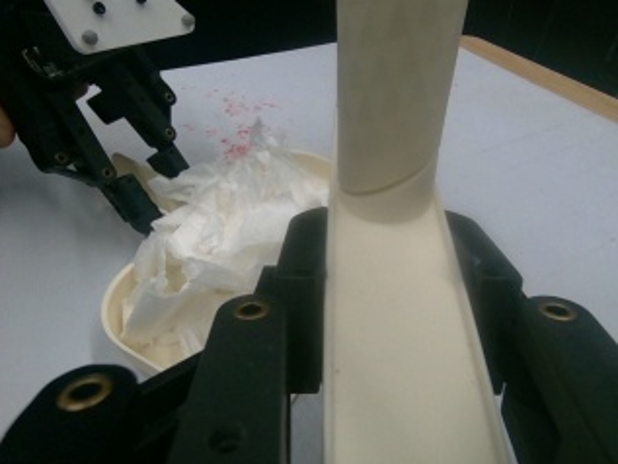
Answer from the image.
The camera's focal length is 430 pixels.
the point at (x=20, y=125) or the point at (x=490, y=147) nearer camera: the point at (x=20, y=125)
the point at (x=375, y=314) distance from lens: 79 mm
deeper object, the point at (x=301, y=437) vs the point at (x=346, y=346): the point at (x=301, y=437)
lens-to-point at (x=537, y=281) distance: 235 mm
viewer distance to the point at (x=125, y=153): 343 mm
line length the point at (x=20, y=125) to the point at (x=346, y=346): 208 mm
